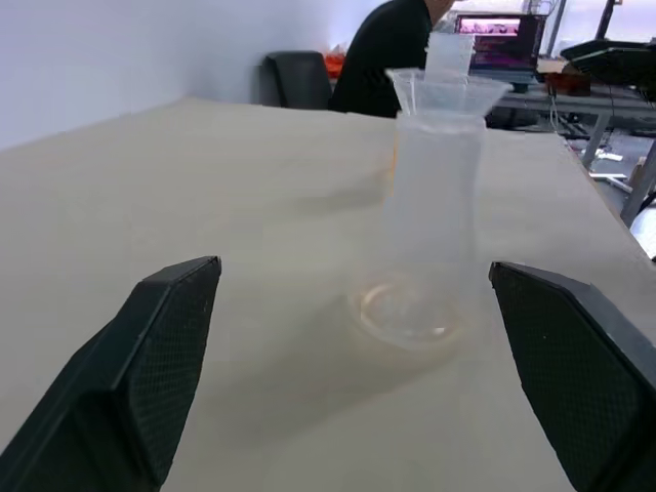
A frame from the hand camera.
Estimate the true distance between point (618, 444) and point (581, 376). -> 0.011 m
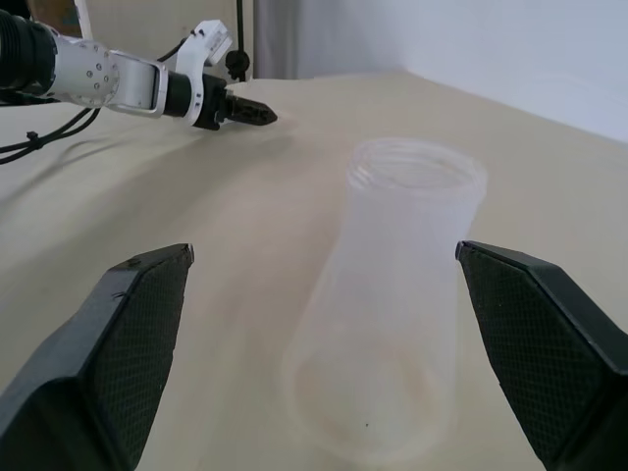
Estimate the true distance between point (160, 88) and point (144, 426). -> 0.385 m
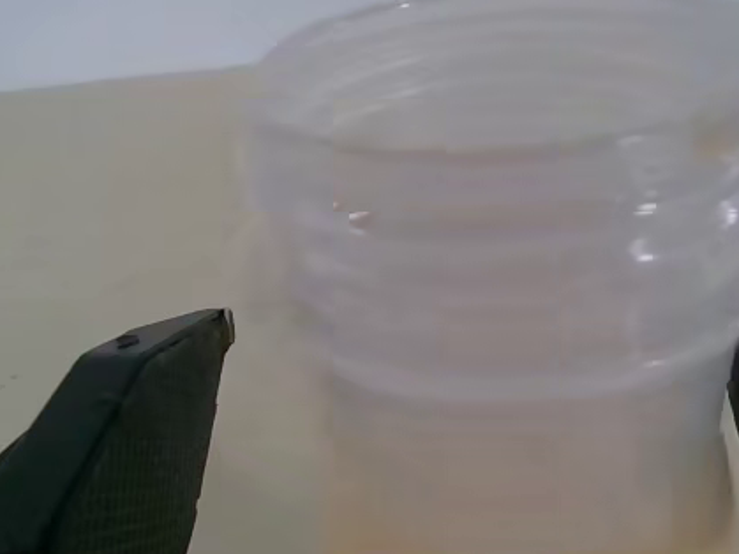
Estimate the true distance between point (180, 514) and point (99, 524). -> 0.019 m
